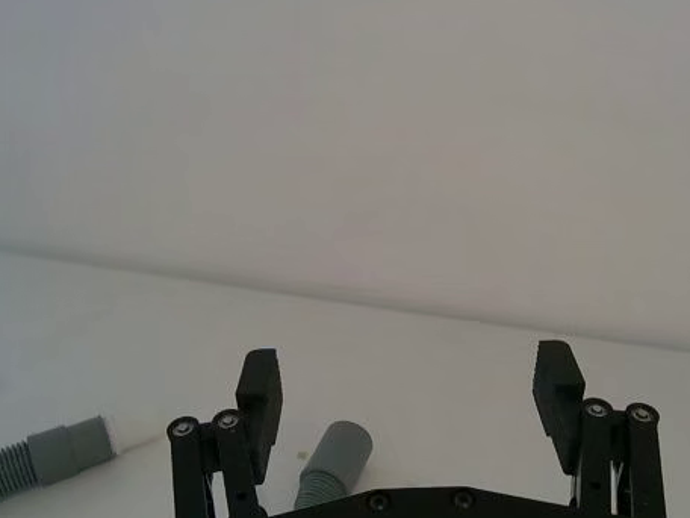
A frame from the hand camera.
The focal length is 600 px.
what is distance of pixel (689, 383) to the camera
0.385 m
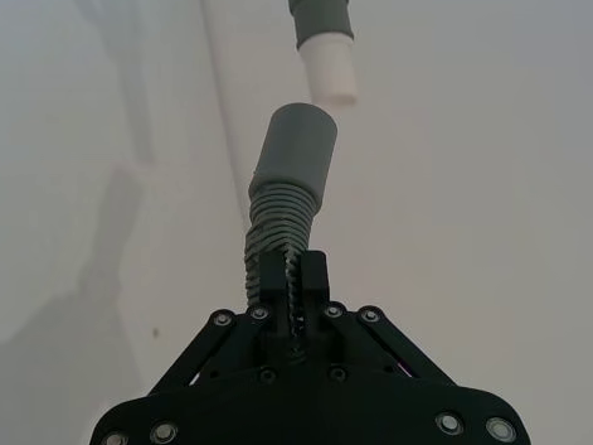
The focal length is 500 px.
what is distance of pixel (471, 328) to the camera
0.429 m
